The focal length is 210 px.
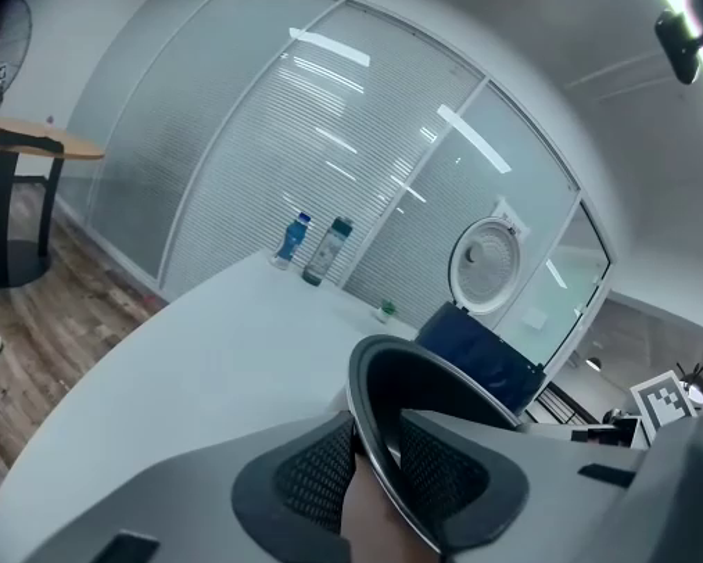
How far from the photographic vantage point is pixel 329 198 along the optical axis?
3.638ft

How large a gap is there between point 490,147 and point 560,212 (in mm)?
752

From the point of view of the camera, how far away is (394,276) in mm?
1205

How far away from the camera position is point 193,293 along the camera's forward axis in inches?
12.70

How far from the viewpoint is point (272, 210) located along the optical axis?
111.9 centimetres

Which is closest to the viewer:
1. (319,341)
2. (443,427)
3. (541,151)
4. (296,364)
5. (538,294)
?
(443,427)

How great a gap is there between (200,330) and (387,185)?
3.598 feet

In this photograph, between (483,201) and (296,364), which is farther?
(483,201)

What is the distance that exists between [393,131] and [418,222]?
0.532 m

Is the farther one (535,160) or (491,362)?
(535,160)

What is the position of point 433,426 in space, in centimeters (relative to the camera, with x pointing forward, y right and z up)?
(7.6, 3.6, -6.4)

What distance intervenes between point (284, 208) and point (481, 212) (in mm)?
1145

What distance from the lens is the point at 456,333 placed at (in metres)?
0.334

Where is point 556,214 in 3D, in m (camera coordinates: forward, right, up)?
(1.102, 1.464, 0.548)

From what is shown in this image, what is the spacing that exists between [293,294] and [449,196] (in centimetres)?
105.1

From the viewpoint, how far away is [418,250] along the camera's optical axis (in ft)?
3.859

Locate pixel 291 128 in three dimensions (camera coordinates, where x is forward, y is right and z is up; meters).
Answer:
(1.030, -0.337, 0.840)

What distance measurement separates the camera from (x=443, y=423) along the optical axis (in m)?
0.076

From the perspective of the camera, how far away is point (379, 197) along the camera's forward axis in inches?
43.58

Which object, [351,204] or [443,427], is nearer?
[443,427]

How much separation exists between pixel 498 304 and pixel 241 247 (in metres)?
1.260

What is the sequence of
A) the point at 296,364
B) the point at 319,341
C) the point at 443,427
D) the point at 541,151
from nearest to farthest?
the point at 443,427 < the point at 296,364 < the point at 319,341 < the point at 541,151

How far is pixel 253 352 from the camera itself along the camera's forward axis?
0.286 meters
